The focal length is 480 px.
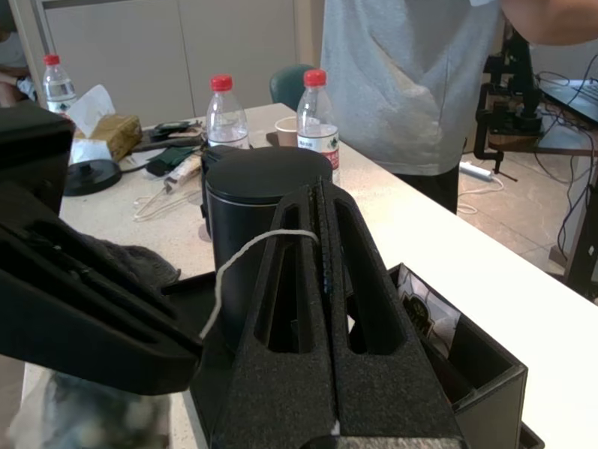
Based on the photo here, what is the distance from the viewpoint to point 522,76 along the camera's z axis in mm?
1087

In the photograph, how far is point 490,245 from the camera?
2.131ft

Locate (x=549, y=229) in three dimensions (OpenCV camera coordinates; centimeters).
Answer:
(105.1, 2.0, 207.8)

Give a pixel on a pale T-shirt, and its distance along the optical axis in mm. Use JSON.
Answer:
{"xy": [439, 44], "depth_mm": 852}

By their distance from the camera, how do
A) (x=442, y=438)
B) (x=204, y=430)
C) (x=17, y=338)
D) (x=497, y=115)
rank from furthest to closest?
(x=497, y=115)
(x=204, y=430)
(x=17, y=338)
(x=442, y=438)

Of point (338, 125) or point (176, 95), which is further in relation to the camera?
point (176, 95)

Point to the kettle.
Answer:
(262, 225)

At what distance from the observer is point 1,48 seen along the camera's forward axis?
3.506 m

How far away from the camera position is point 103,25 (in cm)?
186.5

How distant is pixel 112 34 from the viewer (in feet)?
6.215

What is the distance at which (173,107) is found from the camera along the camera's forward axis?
2109 millimetres

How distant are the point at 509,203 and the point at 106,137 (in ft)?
6.250

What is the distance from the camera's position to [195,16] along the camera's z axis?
199.9 cm

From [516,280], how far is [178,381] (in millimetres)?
544

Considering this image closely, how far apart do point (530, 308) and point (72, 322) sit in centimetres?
52.8

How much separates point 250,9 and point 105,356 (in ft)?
7.241

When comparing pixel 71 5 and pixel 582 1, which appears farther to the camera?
pixel 71 5

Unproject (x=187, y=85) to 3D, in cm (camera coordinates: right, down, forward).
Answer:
(-49.2, -61.0, 209.7)

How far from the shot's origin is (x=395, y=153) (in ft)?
3.142
